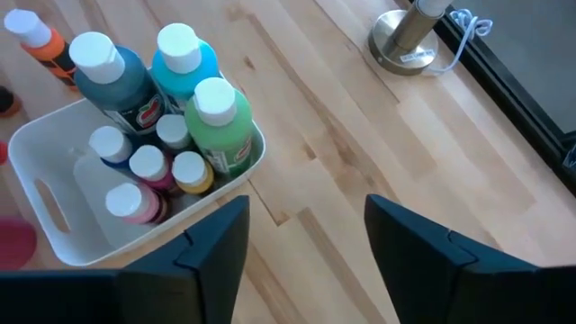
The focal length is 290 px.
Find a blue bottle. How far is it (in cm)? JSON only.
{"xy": [184, 61], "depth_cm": 20.4}
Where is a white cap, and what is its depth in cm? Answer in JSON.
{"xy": [94, 55], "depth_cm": 19.0}
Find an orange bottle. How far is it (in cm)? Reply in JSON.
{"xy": [42, 41], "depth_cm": 27.6}
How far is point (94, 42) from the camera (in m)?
0.19
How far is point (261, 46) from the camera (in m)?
0.40
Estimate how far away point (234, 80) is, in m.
0.38
